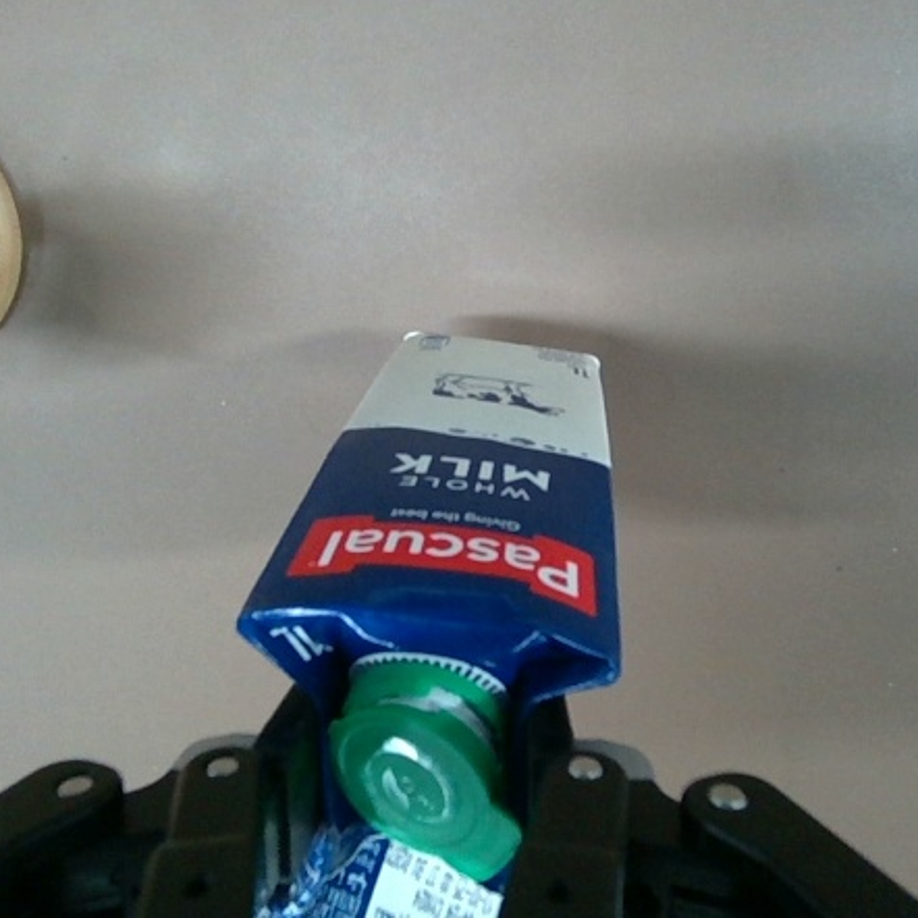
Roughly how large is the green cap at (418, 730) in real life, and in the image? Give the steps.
Real size ≈ 3.3 cm
Edges: (410, 656), (433, 852)
Size in pixels = √((433 − 410)² + (852 − 656)²) = 197 px
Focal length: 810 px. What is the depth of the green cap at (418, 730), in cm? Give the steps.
Depth = focal length × real size ÷ size in pixels = 810 × 3.3 ÷ 197 = 13.6 cm
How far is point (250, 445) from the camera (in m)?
0.39
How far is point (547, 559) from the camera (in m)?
0.16
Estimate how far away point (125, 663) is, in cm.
43.4
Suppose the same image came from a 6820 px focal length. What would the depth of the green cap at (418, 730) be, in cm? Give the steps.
Depth = focal length × real size ÷ size in pixels = 6820 × 3.3 ÷ 197 = 114.2 cm
